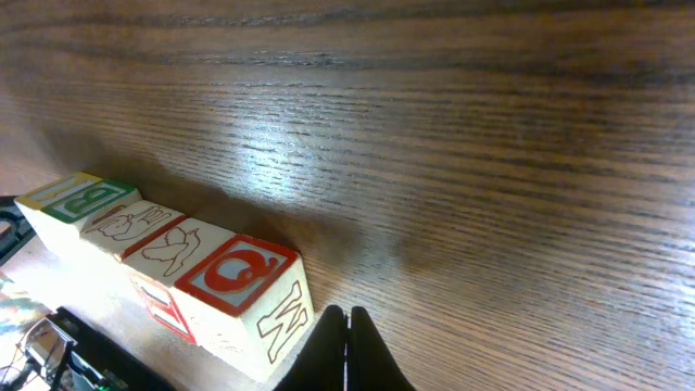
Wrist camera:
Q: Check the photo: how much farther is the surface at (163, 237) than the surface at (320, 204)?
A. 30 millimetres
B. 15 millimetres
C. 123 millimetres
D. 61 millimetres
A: A.
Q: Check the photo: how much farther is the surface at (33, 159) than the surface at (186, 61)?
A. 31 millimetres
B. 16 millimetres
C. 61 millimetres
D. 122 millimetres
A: D.
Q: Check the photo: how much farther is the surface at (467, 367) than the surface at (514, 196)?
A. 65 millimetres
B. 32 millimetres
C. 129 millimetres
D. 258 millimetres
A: B.
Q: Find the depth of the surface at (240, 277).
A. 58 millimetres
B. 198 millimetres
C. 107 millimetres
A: C.
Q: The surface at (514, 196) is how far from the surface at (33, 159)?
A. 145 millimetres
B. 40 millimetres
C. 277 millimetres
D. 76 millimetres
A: C.
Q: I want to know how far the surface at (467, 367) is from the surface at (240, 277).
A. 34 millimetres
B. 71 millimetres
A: B.
